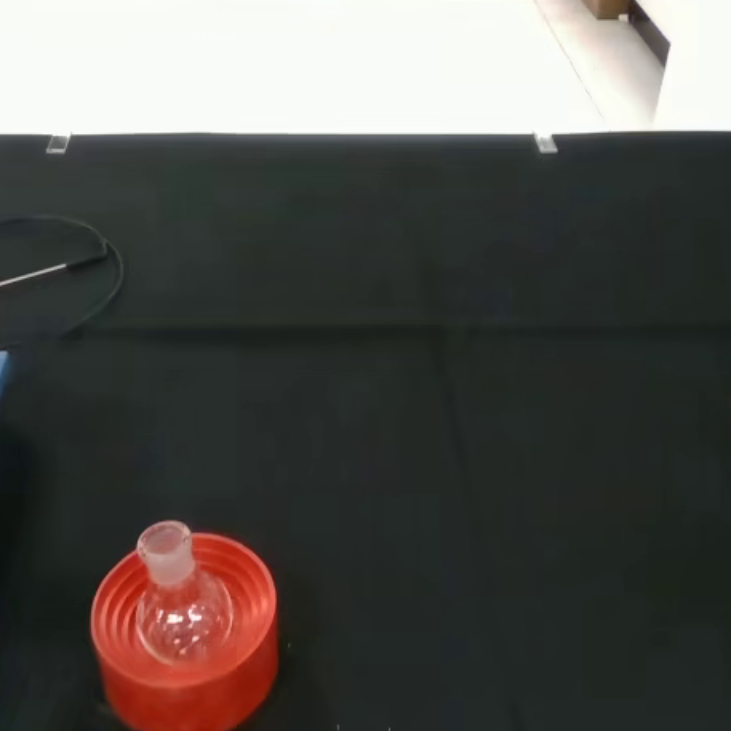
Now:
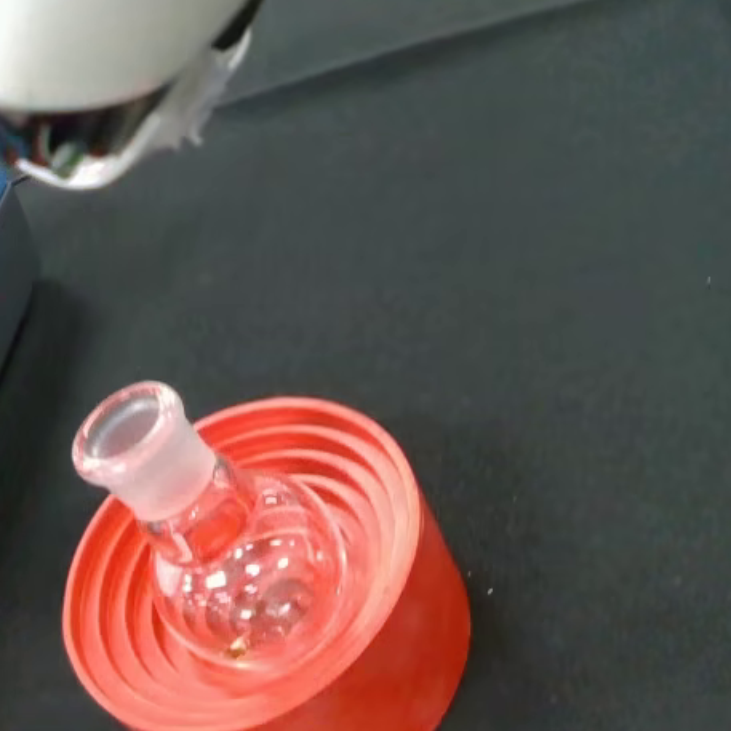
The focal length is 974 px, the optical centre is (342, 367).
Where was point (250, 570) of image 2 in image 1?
[191, 617]
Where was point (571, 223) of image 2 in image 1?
[344, 459]
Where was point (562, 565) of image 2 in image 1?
[324, 636]
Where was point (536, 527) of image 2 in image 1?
[313, 617]
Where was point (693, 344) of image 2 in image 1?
[395, 538]
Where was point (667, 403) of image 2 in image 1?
[380, 565]
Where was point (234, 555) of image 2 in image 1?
[186, 609]
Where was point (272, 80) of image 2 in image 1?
[166, 316]
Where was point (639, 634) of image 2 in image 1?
[355, 670]
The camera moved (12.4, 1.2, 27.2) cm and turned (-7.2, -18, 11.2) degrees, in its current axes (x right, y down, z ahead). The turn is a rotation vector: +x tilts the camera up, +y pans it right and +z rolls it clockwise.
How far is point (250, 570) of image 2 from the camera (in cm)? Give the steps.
Same point in image 1: (191, 617)
Lens distortion: small
With the camera's turn undone = (191, 617) rotated by (7.2, 18, -11.2) degrees = (537, 485)
Disparity in x = 537 - 250 = 287 px
Pixels from centre = 537 - 342 = 195 px
Depth = (focal length * move right - pixels from centre * move ahead) / disparity = (974 * 12.4 - 195 * 27.2) / 287 = (12077.6 - 5304) / 287 = 6773.6 / 287 = 23.6 cm
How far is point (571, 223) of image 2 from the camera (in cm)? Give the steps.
Same point in image 1: (344, 459)
Lens distortion: small
With the camera's turn undone = (344, 459) rotated by (7.2, 18, -11.2) degrees = (665, 304)
Disparity in x = 665 - 571 = 94 px
Pixels from centre = 665 - 342 = 323 px
Depth = (focal length * move right - pixels from centre * move ahead) / disparity = (974 * 12.4 - 323 * 27.2) / 94 = (12077.6 - 8785.6) / 94 = 3292 / 94 = 35.0 cm
